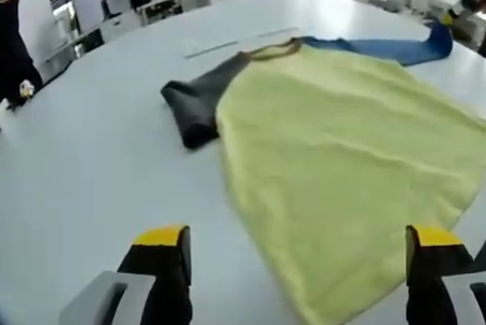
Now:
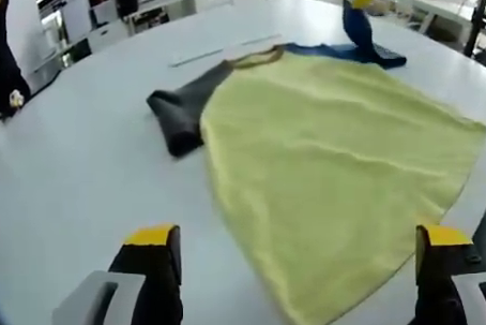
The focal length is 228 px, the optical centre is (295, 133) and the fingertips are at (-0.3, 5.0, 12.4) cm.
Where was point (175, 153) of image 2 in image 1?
[190, 145]
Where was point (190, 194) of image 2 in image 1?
[204, 188]
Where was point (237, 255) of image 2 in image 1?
[251, 252]
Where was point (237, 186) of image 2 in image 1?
[252, 180]
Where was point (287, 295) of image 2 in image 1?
[302, 294]
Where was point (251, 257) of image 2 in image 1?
[265, 255]
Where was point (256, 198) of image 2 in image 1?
[272, 194]
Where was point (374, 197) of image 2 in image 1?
[391, 197]
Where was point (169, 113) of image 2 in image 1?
[184, 104]
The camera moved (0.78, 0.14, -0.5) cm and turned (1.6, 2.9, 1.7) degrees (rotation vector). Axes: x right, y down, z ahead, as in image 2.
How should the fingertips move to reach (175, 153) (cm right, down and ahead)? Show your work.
In image 1: (190, 145)
Lens distortion: too large to triangulate
Estimated depth ~ 25.8 cm
Right of the camera ~ -15.1 cm
Down from the camera ~ 2.5 cm
Offset = (right, down, depth) - fingertips = (-15.1, 2.5, 25.8) - (-0.3, 5.0, 12.4) = (-14.8, -2.5, 13.4) cm
Would the fingertips close on that exact spot? no
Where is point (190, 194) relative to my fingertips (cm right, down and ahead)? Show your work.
In image 1: (204, 188)
Lens distortion: too large to triangulate
Estimated depth ~ 21.6 cm
Right of the camera ~ -11.2 cm
Down from the camera ~ 6.5 cm
Offset = (right, down, depth) - fingertips = (-11.2, 6.5, 21.6) - (-0.3, 5.0, 12.4) = (-10.9, 1.5, 9.2) cm
Would the fingertips close on that exact spot? no
